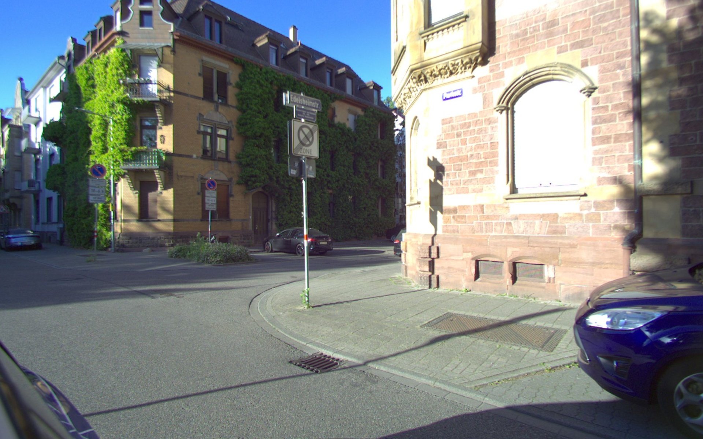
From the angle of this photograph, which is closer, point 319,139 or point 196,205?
point 319,139

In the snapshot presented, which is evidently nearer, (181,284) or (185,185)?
(181,284)

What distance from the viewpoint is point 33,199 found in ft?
115

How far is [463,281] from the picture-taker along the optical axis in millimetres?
7268

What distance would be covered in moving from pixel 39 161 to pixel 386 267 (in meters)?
37.0

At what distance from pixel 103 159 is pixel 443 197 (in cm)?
1983

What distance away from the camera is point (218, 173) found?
21688 millimetres

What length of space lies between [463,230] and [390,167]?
26951 millimetres

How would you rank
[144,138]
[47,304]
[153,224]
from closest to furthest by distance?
[47,304]
[153,224]
[144,138]

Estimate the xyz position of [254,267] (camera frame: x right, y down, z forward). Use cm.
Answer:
(-377, 197, 1506)

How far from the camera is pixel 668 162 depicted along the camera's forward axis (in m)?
5.19

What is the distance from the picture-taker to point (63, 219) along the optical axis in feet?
90.3

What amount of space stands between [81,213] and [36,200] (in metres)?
17.9

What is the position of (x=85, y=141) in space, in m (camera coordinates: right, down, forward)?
(-16.12, -4.64, 22.57)

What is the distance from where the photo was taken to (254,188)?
2276cm

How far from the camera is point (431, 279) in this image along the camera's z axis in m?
7.68

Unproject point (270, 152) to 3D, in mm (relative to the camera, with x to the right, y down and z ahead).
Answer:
(-4934, -4189, 23994)

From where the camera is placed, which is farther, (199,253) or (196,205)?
(196,205)

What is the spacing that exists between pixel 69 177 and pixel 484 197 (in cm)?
2733

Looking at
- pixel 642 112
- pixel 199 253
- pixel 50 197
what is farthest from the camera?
pixel 50 197

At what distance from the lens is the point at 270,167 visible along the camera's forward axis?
78.5ft

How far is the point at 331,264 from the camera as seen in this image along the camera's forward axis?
15.7 m

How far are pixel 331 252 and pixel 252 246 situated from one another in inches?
253
